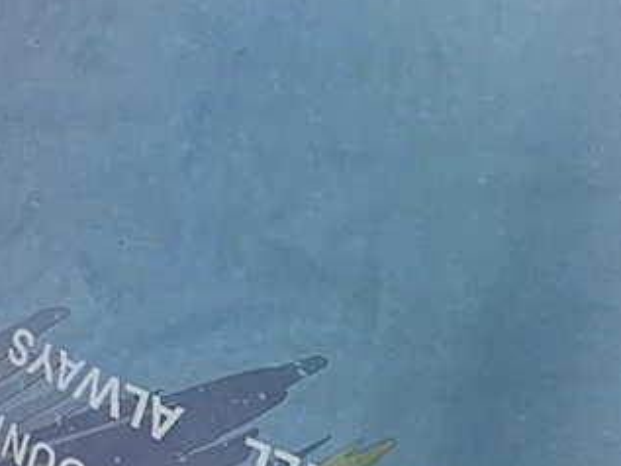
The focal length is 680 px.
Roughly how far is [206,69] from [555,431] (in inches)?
6.16

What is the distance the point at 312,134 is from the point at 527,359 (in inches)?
3.65

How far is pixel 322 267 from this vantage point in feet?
0.645

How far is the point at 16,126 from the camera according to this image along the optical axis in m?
0.231

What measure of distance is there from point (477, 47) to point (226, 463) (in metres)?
0.148

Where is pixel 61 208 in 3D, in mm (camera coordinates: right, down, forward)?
(-84, -8, 219)

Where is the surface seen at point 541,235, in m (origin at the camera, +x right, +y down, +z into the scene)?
(0.066, 0.001, 0.185)

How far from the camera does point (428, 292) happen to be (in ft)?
0.620

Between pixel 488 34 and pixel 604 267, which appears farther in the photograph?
pixel 488 34

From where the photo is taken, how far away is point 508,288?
18.4 centimetres

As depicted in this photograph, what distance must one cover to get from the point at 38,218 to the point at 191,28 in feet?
0.274

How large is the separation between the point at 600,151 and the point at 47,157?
18.2 cm

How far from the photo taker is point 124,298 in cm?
20.7

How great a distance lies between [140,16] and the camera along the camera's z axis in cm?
23.0

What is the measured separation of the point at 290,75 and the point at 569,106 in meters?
0.088

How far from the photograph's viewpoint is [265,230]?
20.3cm

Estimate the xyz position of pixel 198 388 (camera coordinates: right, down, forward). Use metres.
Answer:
(-0.034, 0.046, 0.197)

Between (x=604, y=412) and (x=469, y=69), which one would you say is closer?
(x=604, y=412)

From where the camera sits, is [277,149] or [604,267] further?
[277,149]

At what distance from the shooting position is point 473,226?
0.190 metres

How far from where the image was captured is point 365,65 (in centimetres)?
20.8
